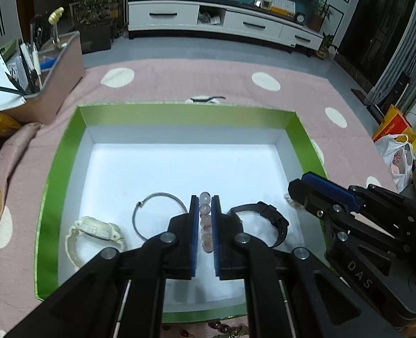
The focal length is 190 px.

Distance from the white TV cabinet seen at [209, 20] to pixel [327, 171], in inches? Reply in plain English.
Around 66.8 inches.
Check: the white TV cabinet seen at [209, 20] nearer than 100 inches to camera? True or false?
True.
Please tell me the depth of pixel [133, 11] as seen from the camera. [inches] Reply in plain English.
Somewhere near 41.8 inches.
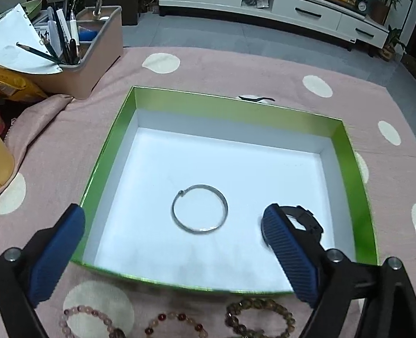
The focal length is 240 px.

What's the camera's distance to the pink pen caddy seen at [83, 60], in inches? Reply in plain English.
I'd estimate 11.4 inches.
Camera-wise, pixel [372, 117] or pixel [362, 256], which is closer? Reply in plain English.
It's pixel [362, 256].
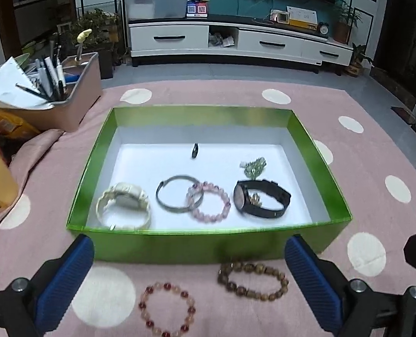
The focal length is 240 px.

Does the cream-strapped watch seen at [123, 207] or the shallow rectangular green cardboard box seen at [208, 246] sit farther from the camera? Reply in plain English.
That would be the cream-strapped watch.
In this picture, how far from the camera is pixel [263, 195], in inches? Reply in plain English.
Maybe 12.3 inches.
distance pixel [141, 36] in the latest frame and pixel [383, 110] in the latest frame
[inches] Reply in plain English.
Roughly 83.4 inches.
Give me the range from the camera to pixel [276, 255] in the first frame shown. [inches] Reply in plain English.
2.9 inches, roughly.
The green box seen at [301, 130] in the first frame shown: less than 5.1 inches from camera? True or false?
False.
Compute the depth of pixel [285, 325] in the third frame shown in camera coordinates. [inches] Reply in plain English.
Roughly 7.6 inches.
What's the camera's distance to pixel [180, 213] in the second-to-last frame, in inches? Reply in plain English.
I'd estimate 10.2 inches.
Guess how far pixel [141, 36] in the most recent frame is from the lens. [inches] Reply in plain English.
I'd estimate 60.0 inches.
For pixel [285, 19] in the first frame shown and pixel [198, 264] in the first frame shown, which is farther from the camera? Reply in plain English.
Pixel [285, 19] in the first frame shown is further.
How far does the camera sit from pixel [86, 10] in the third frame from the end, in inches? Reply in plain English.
Estimated at 37.3 inches.
